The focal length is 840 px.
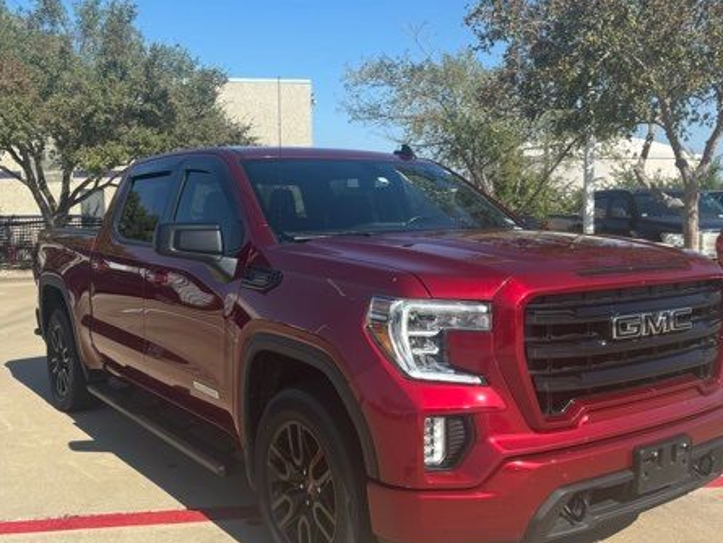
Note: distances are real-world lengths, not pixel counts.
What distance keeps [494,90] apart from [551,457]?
810cm

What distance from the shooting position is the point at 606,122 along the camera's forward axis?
8.39 meters

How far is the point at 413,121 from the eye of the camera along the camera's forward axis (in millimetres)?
21557

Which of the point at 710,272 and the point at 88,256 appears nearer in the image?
the point at 710,272

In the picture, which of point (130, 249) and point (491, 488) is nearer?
point (491, 488)

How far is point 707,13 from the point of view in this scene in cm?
774

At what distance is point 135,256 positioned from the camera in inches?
200

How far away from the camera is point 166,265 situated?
4.59 m

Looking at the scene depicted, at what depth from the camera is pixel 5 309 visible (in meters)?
14.4

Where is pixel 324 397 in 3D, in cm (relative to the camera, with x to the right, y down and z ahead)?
(-15, 51, 340)

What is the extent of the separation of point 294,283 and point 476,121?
17.0 m

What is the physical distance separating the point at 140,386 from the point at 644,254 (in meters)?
3.17

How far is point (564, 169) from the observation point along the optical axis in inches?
939

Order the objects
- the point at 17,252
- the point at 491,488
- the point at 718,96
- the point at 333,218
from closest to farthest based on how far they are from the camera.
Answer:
the point at 491,488 → the point at 333,218 → the point at 718,96 → the point at 17,252

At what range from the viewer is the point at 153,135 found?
2124 centimetres

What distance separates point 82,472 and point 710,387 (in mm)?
3747

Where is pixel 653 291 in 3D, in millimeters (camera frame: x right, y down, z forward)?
(1188, 82, 3378)

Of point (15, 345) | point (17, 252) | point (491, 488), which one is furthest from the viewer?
point (17, 252)

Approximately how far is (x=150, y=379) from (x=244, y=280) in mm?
1521

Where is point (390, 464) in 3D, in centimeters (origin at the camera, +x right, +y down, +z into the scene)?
(10, 68, 297)

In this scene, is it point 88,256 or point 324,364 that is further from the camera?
point 88,256

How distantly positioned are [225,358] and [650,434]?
192 centimetres

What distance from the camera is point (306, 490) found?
355cm
